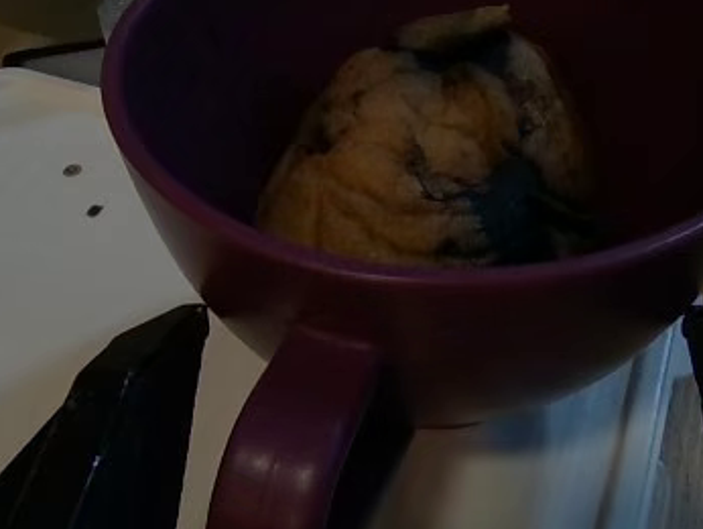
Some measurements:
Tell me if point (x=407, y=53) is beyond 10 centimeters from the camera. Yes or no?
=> Yes
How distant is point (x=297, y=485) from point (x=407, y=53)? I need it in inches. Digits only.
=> 3.9
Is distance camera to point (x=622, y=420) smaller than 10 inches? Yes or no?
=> Yes
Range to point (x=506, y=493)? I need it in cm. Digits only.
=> 16.9
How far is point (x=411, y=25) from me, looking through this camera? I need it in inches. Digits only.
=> 6.4
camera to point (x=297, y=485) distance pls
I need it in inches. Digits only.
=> 3.5
